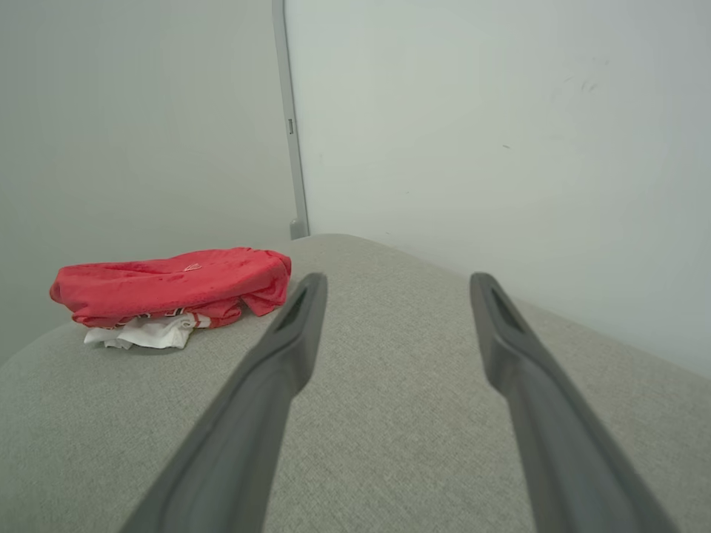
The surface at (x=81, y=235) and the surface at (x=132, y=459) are 64 cm apart.
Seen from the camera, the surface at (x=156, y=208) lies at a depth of 83 cm.
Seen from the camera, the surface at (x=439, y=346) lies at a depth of 36 cm.
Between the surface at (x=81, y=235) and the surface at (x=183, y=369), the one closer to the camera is the surface at (x=183, y=369).
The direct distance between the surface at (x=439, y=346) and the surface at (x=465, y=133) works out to 41 cm.
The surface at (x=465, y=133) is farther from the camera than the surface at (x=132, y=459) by 32 cm.
